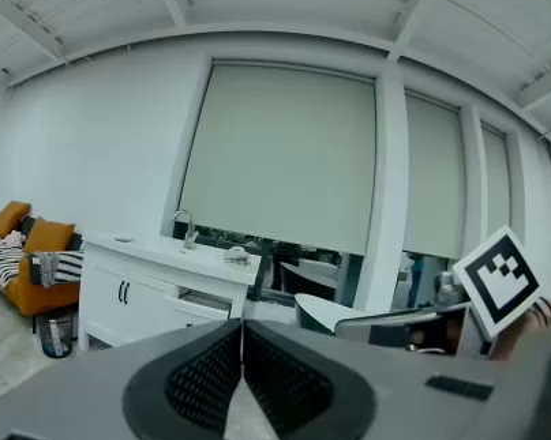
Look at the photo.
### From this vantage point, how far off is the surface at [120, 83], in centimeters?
154.0 centimeters.

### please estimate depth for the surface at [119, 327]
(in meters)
0.888 meters.

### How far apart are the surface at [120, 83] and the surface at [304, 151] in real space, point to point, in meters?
2.028 meters.

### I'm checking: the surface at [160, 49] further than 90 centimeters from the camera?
Yes.

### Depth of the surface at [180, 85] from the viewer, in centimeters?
153.3 centimeters.

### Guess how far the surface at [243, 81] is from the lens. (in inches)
68.0 inches.

